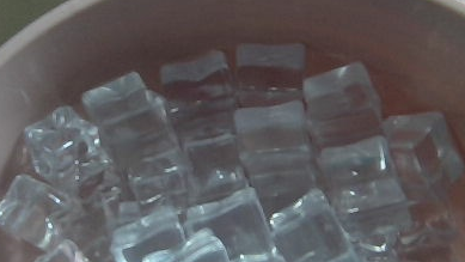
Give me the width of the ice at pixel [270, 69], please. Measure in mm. 22 millimeters wide.
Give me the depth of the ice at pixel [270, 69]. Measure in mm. It's 183 millimeters away.
